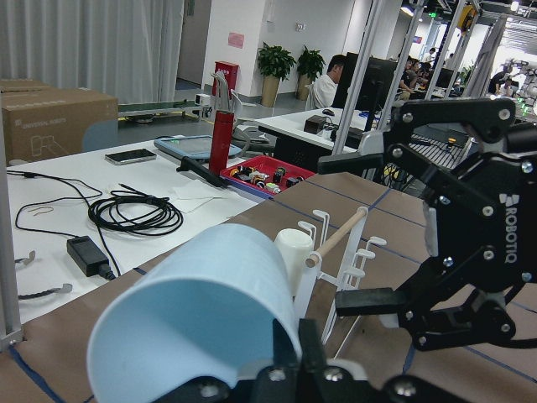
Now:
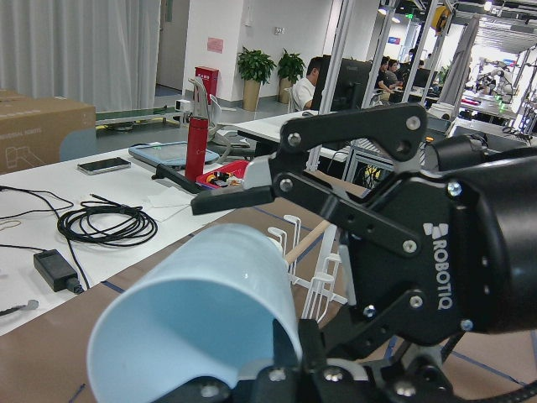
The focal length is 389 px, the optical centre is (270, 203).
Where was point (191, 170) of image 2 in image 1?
[215, 164]
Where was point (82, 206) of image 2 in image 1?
[111, 195]
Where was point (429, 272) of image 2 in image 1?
moved
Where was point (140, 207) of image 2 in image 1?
[167, 198]
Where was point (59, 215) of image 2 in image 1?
[90, 203]
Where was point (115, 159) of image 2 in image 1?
[141, 151]
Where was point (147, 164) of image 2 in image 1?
[171, 157]
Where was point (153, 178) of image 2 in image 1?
[177, 170]
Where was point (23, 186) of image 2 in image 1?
[54, 174]
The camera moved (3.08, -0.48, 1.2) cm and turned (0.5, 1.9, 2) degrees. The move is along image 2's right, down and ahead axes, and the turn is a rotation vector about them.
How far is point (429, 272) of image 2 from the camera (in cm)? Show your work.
Match in image 1: it moved, so can't triangulate
Estimated depth ≈ 17.2 cm
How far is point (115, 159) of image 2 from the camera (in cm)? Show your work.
Match in image 1: (141, 151)
Lens distortion: small
Without the rotation = (141, 151) rotated by (-0.5, -1.9, -2) degrees = (125, 159)
Parallax in x = 125 - 115 = 10 px
Pixels from centre = 125 - 270 = -145 px
Depth = (focal length × move right - pixels from centre × move ahead) / parallax = (389 × 3.08 - (-145) × 1.2) / 10 = (1198.12 - (-174)) / 10 = 1372.12 / 10 = 137.2 cm
